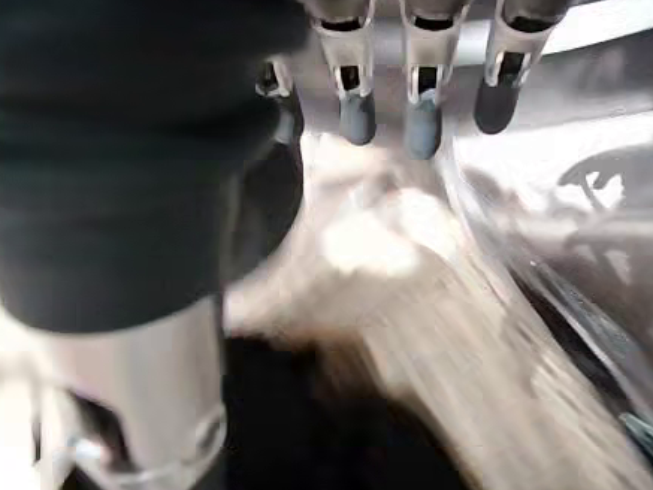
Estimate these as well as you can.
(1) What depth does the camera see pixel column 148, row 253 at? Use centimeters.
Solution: 6.6 cm
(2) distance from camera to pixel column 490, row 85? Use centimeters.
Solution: 13.8 cm
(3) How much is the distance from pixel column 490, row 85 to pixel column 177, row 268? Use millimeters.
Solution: 110 mm
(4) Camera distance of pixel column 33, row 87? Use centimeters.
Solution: 4.9 cm
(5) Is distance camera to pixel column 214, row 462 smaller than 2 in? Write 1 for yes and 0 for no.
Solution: 0
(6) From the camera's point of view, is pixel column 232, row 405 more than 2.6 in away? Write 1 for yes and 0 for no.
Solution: 1
